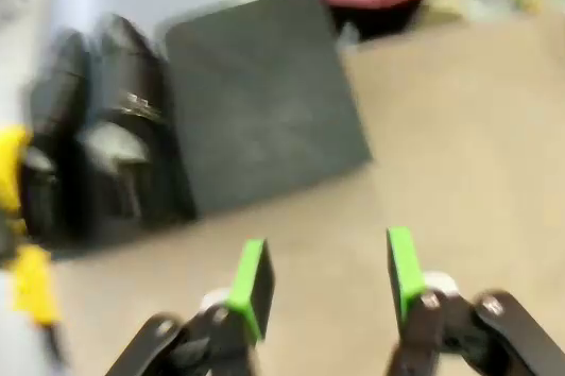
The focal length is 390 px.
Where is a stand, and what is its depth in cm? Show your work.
Pixel: (260, 99)
Edge pixels: (175, 124), (345, 75)
Apparent span = sqrt((345 - 175)^2 + (124 - 75)^2) = 177 px
True span: about 21.1 cm
Distance = focal length * true span / apparent span = 390 * 21.1 / 177 = 46.5 cm
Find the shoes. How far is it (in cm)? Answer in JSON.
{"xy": [127, 120], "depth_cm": 34.2}
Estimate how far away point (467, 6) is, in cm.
155.7
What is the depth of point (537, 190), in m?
0.492
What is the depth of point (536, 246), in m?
0.464
